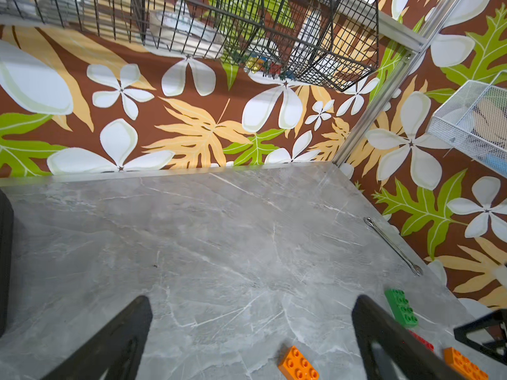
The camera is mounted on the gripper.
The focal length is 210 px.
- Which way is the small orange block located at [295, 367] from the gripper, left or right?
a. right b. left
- a
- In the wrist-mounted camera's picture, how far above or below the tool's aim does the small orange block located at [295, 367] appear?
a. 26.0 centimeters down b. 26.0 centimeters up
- a
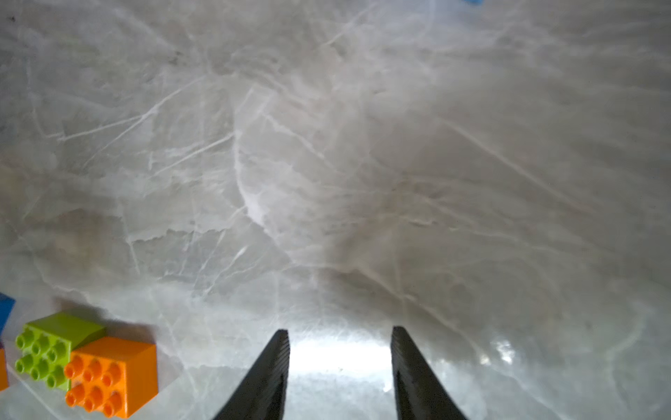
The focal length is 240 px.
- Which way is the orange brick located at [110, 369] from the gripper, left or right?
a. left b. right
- a
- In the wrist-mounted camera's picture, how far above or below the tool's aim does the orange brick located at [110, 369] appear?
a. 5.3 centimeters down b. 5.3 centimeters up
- a
